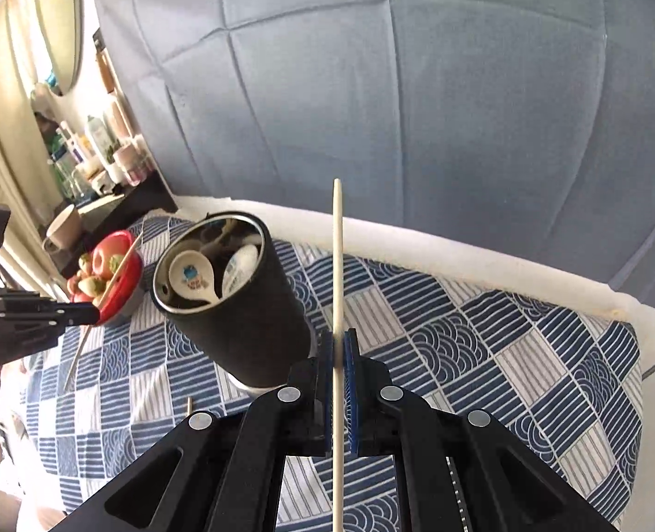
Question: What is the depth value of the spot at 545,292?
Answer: ~29.9 centimetres.

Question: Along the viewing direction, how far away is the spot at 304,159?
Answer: ~37.8 centimetres.

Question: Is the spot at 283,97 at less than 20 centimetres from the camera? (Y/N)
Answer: N.

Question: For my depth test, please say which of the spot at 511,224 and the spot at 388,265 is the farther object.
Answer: The spot at 388,265.

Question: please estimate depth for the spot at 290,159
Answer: ~38.9 centimetres.

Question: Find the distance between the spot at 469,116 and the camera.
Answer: ~23.0 centimetres.

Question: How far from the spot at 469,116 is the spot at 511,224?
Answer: ~14.6 centimetres.

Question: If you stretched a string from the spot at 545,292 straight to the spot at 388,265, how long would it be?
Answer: ~22.5 centimetres.

